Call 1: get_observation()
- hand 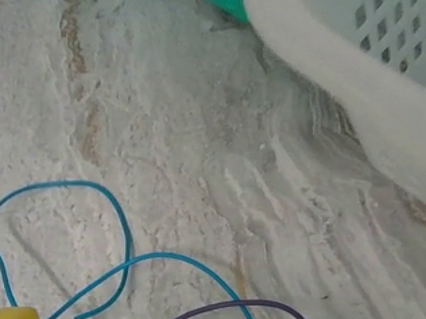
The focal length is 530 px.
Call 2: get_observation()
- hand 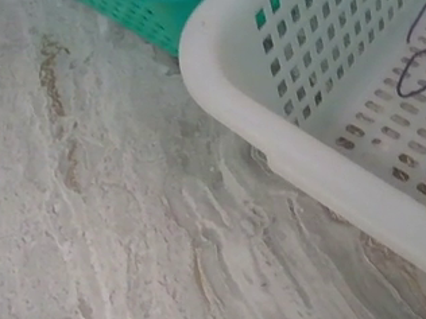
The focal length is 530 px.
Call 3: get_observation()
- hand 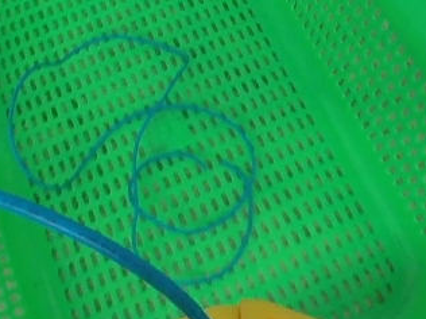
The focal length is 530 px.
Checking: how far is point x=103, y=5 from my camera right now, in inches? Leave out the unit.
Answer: 13.6
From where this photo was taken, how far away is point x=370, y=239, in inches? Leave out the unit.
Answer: 11.3
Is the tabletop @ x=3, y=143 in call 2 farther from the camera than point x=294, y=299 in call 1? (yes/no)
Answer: yes
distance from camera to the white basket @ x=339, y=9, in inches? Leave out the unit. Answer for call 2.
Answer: 10.0
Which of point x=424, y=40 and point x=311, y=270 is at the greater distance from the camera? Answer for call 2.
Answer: point x=424, y=40
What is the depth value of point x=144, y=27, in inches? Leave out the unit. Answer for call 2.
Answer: 11.9
